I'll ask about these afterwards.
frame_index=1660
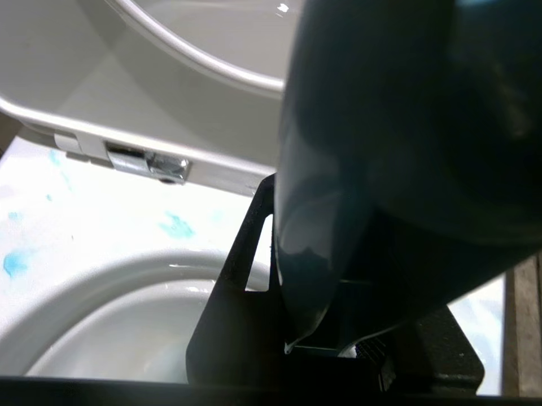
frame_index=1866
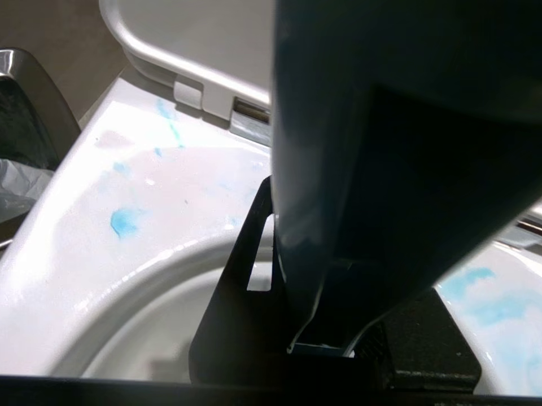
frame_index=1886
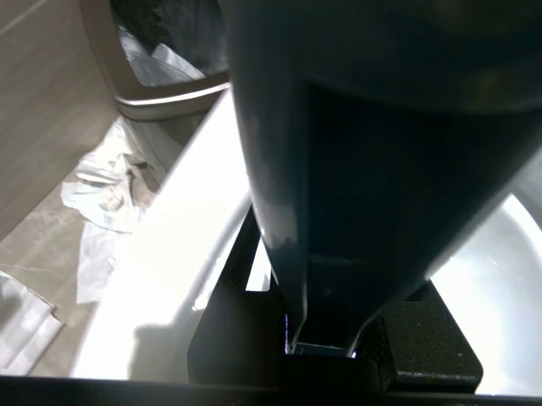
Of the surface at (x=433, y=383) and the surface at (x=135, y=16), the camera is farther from the surface at (x=135, y=16).
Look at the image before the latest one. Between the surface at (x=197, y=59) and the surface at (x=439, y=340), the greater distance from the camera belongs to the surface at (x=197, y=59).
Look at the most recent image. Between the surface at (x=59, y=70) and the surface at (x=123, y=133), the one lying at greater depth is the surface at (x=123, y=133).
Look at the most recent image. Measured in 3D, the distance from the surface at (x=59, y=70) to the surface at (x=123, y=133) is 17 centimetres.
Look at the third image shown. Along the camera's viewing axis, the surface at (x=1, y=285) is 58 centimetres out.
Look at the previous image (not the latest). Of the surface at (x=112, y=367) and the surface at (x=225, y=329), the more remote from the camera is the surface at (x=112, y=367).
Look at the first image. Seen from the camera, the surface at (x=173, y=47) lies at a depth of 19 centimetres.
